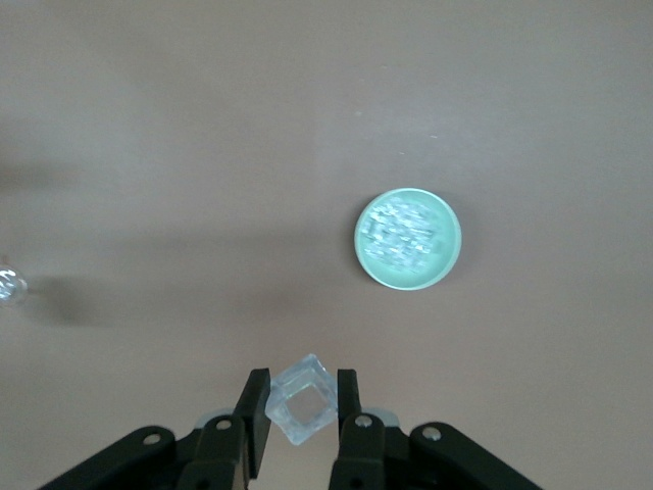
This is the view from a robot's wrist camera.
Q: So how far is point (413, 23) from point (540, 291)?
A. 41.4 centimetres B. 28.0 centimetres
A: A. 41.4 centimetres
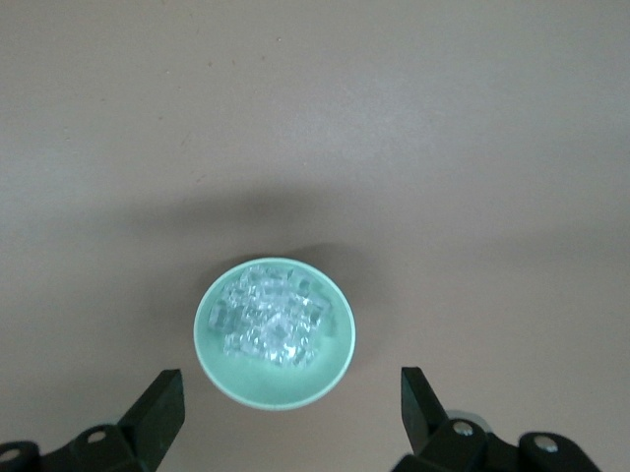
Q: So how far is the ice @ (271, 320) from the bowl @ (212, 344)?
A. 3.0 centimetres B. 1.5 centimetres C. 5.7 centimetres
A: C. 5.7 centimetres
